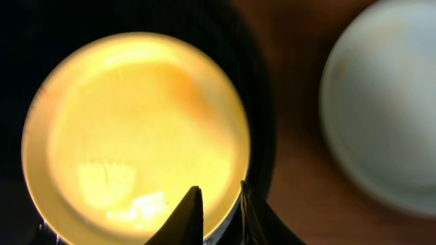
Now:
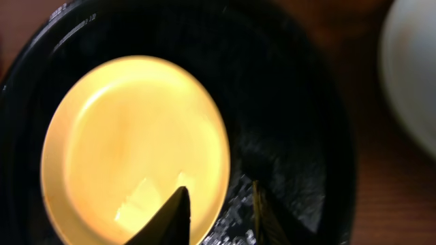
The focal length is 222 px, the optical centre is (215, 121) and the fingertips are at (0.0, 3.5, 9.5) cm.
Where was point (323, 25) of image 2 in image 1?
[276, 47]
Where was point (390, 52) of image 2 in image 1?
[327, 83]
